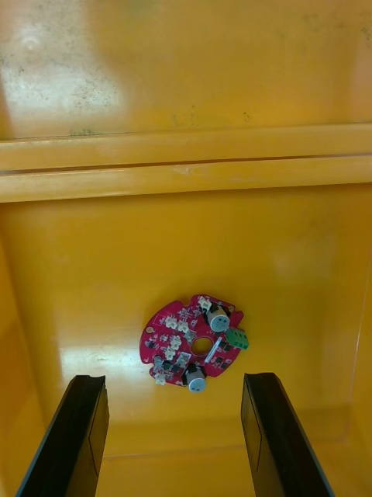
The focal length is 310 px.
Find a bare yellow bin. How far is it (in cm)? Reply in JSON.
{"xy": [123, 165], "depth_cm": 16.4}
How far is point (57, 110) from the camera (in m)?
0.212
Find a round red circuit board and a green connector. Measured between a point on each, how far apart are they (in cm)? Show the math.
Round red circuit board: pixel (170, 340), depth: about 25.3 cm
Green connector: pixel (238, 338), depth: about 25.8 cm
Offset in the image plane: about 5.7 cm
Depth offset = 25.8 - 25.3 = 0.5 cm
Distance = sqrt(offset in the image plane^2 + depth offset^2) = sqrt(5.7^2 + 0.5^2) = 5.7 cm
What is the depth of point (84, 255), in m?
0.243
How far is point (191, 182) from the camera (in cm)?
16.7
